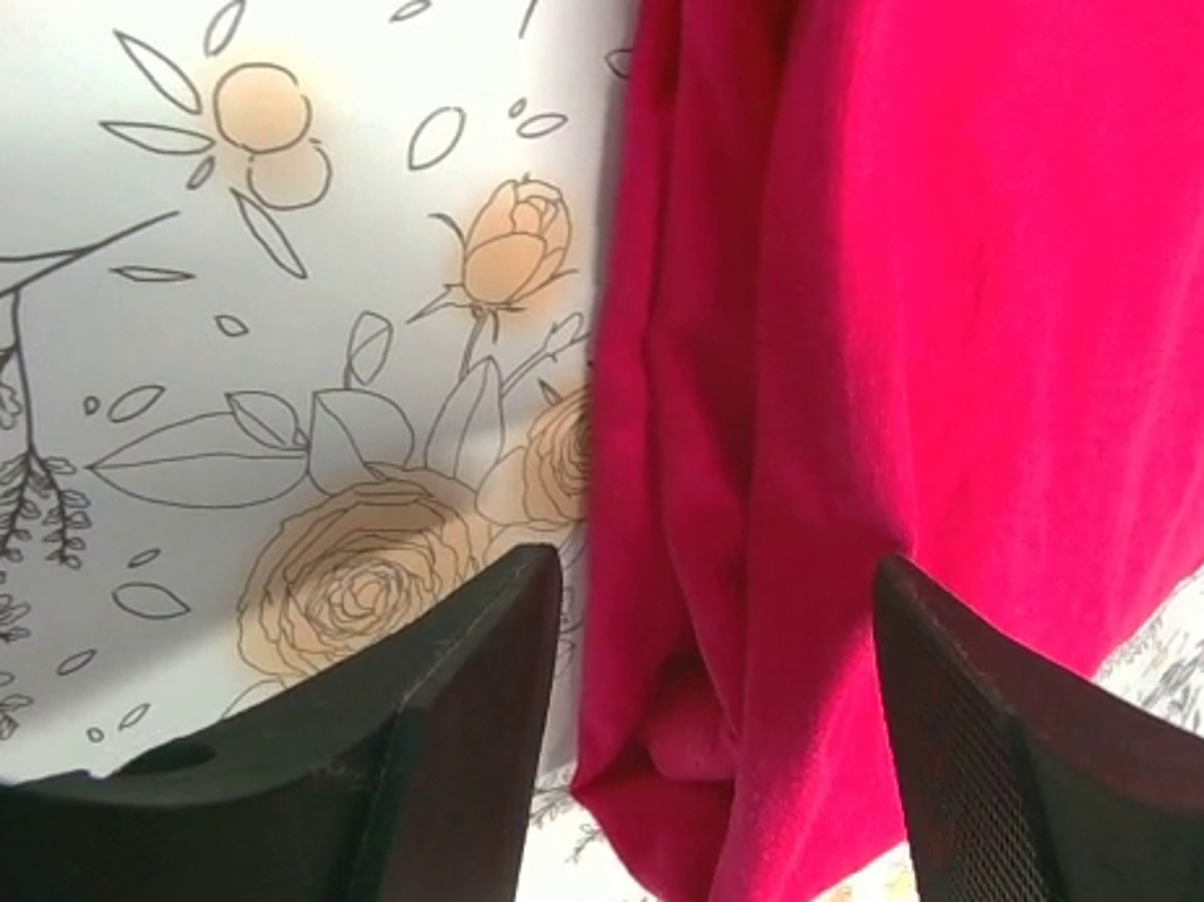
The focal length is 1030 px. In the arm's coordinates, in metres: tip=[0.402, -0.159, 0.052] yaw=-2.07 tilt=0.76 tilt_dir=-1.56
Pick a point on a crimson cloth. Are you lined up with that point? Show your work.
Crimson cloth: pixel (1017, 102)
Spot straight below the gripper: (634, 513)
Gap right in the image ≈ 0.061 m
Gap up in the image ≈ 0.058 m
Image right, in the arm's axes = (cos(yaw), sin(yaw)) = (cos(-2.07), sin(-2.07)) = (-0.479, -0.878)
Image up, in the arm's axes = (-sin(yaw), cos(yaw)) = (0.878, -0.479)
Move = gap right × image right + gap up × image up = 0.061 × (-0.479, -0.878) + 0.058 × (0.878, -0.479) = (0.022, -0.081) m
New position = tip + move = (0.402, -0.159) + (0.022, -0.081) = (0.424, -0.240) m
Distance to move = √(0.022² + (-0.081)²) = 0.084 m
Lined up (within 0.02 m)? 0.084 ≥ 0.02, so no
